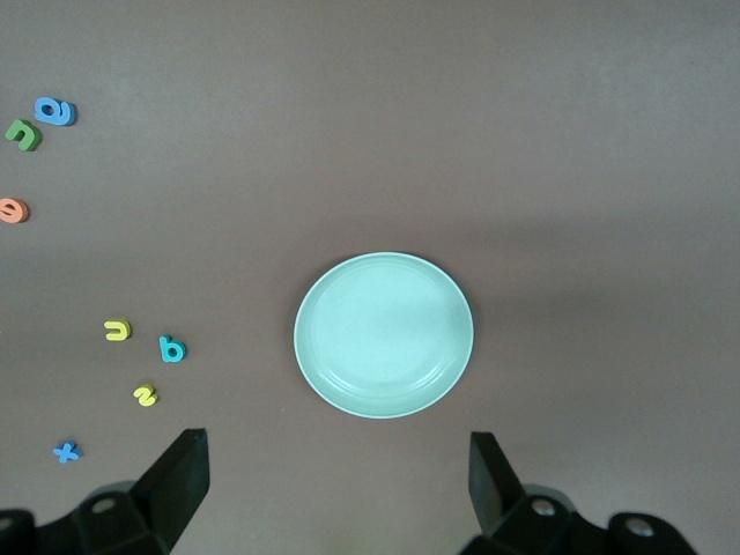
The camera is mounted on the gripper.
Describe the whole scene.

A pale turquoise plate sits near the middle of a plain grey-brown surface. Small blue, green, orange, yellow and teal pieces, most shaped like letters, are scattered on the left. Two black gripper fingers reach in from the bottom edge.

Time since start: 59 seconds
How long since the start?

59 seconds

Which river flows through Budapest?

The Danube flows through Budapest.

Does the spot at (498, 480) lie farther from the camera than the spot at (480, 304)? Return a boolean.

false

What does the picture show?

A round mint-green plate lies on a plain grey-brown surface with several small colourful letter-like pieces to its left.

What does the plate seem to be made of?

Probably plastic

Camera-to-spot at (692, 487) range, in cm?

59.8

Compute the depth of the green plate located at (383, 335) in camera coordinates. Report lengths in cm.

51.7

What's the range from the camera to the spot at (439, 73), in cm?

44.5

